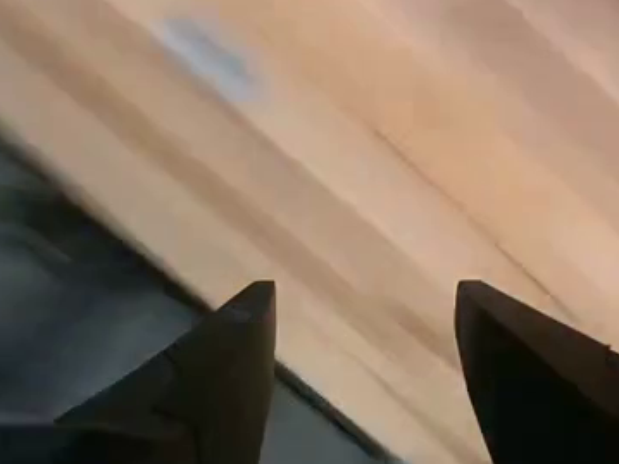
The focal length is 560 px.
<question>depth of the spot at pixel [557, 366]</question>
<answer>Roughly 7.2 cm.</answer>
<question>What's the distance from my viewpoint to the spot at pixel [611, 178]?</question>
<answer>Roughly 26.3 cm.</answer>
<question>Estimate the camera's range to the spot at pixel [435, 345].</question>
<answer>Roughly 35.2 cm.</answer>
<question>How much distance separates the camera from the spot at pixel [418, 144]?</question>
<answer>Roughly 29.7 cm.</answer>
